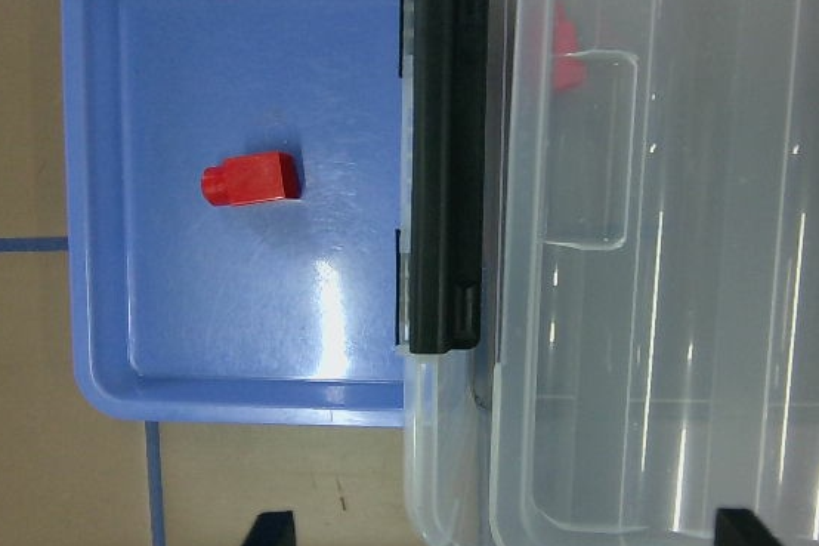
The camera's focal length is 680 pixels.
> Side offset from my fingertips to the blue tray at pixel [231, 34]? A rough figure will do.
17 cm to the left, roughly.
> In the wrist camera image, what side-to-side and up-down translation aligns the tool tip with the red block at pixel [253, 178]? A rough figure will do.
Shift it 15 cm to the left and 9 cm up.
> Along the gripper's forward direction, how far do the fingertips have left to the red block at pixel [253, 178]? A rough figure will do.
About 30 cm along the axis.
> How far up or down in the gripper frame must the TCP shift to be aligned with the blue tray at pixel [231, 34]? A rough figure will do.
I'd say 19 cm up.
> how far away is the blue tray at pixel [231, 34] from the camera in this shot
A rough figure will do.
Around 47 cm.
